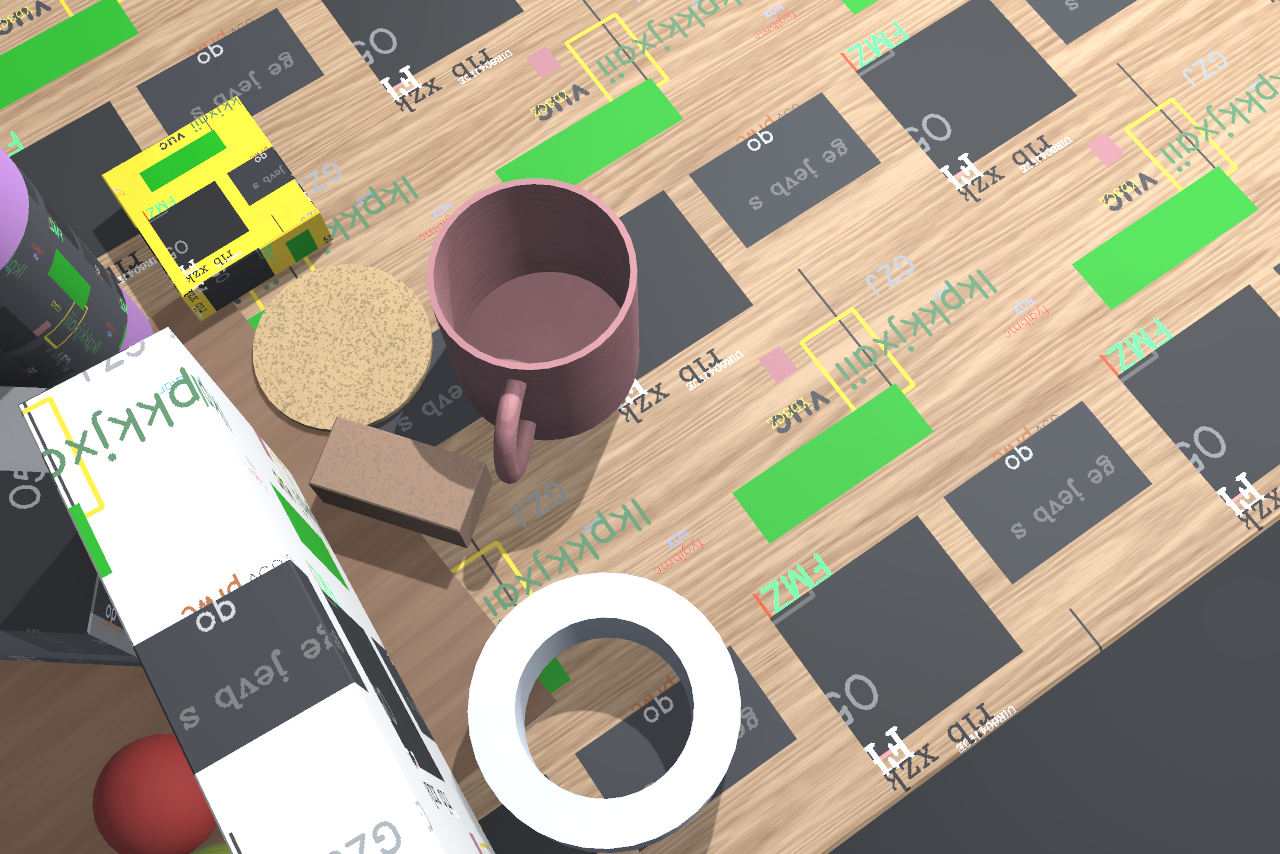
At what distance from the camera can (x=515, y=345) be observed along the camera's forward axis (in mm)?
694

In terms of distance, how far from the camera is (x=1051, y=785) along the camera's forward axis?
1508 millimetres

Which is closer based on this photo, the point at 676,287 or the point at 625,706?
the point at 625,706

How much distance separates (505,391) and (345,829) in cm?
21.6

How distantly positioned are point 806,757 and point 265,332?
0.33m

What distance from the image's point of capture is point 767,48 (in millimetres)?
753

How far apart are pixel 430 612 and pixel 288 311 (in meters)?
0.17

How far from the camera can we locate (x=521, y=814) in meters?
0.58

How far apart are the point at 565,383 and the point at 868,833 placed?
102.8 cm

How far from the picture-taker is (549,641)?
608mm

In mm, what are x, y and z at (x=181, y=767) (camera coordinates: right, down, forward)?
(-192, 143, 585)

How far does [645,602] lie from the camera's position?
60.5cm

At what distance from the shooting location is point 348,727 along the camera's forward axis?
1.494 feet

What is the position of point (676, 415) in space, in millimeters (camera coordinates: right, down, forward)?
(18, -6, 685)

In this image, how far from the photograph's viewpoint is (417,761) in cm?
51.4

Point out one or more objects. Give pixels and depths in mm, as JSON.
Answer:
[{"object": "coaster", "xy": [342, 347], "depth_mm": 692}, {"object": "ball", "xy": [151, 800], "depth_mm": 574}]

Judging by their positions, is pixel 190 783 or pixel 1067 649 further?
pixel 1067 649

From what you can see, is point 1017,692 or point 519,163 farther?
point 519,163
